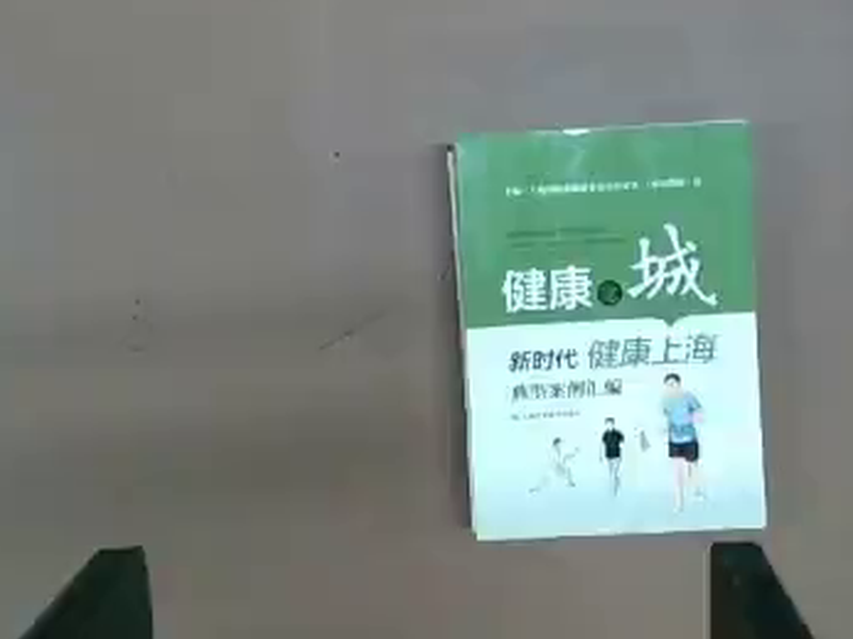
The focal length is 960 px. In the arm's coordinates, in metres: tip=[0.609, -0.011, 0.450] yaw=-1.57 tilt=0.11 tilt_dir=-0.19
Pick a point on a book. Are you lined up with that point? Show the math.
Book: pixel (603, 242)
Going straight down, the gripper lands at: (464, 302)
Gap right in the image ~ 0.082 m
Gap up in the image ~ 0.035 m
Image right, in the arm's axes = (cos(yaw), sin(yaw)) = (cos(-1.57), sin(-1.57)) = (0.001, -1.000)
Image up, in the arm's axes = (-sin(yaw), cos(yaw)) = (1.000, 0.001)
Move = gap right * image right + gap up * image up = 0.082 * (0.001, -1.000) + 0.035 * (1.000, 0.001) = (0.035, -0.082) m
New position = tip + move = (0.609, -0.011) + (0.035, -0.082) = (0.644, -0.093) m
Length of the move = sqrt(0.035**2 + (-0.082)**2) = 0.089 m
Lined up (within 0.02 m)? 0.089 >= 0.02, so no
